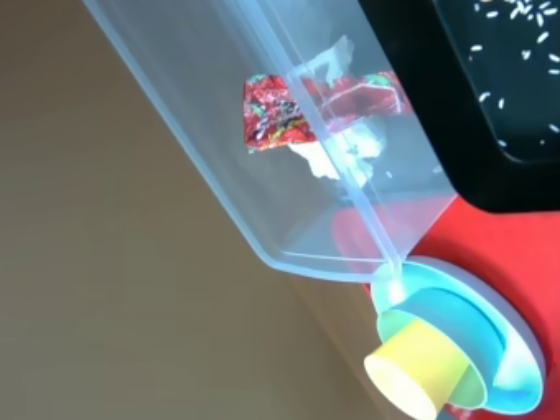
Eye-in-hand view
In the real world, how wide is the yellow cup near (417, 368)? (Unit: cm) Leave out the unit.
6.8
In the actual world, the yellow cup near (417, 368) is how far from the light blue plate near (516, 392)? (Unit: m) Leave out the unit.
0.107
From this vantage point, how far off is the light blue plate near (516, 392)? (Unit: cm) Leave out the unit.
46.9
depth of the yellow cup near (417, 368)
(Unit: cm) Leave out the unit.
43.1
